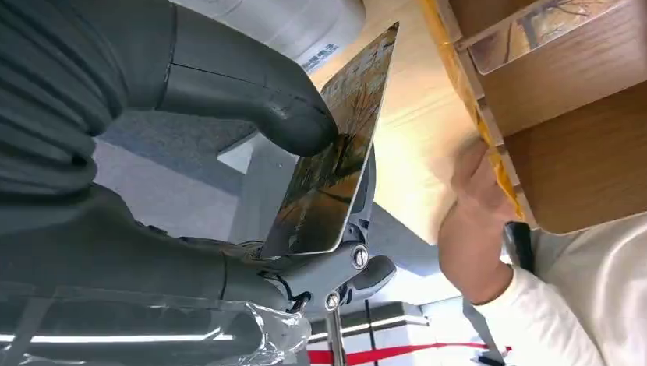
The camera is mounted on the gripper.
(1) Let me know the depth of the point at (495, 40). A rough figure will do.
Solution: 16 centimeters
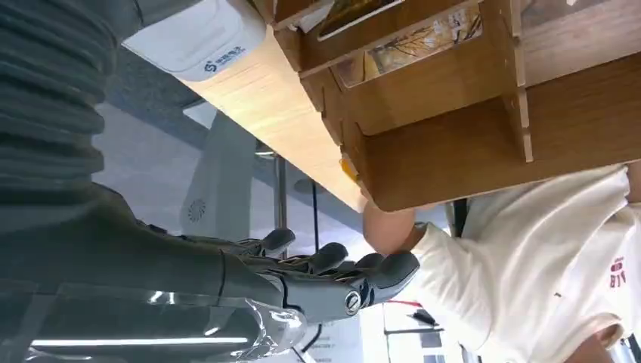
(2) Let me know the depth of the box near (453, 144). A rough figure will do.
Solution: 22 centimeters
